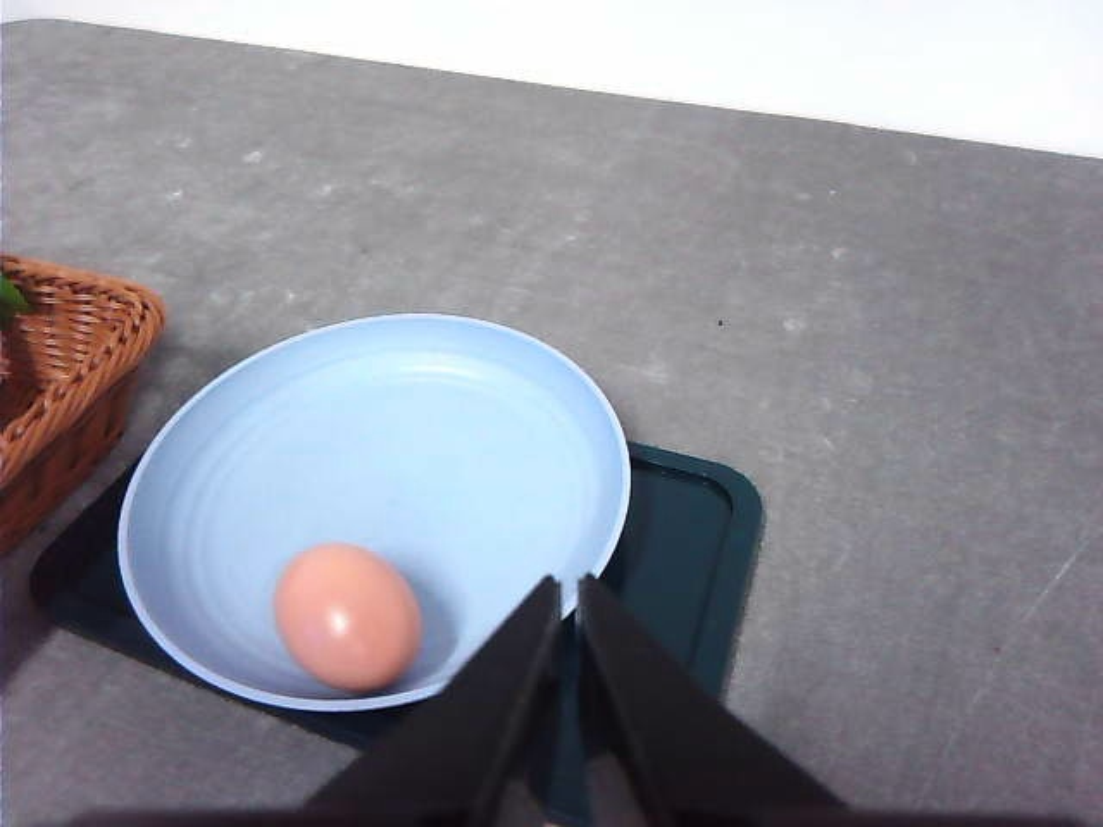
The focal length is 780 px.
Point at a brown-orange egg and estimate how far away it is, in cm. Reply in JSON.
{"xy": [348, 615], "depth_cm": 25.4}
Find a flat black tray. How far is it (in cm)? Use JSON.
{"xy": [688, 536], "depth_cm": 32.5}
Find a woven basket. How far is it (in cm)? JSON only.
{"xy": [69, 345], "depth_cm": 37.4}
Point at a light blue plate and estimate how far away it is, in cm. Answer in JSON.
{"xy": [381, 448], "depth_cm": 35.6}
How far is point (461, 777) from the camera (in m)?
0.069
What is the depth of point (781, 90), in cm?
61.8
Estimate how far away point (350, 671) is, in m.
0.250
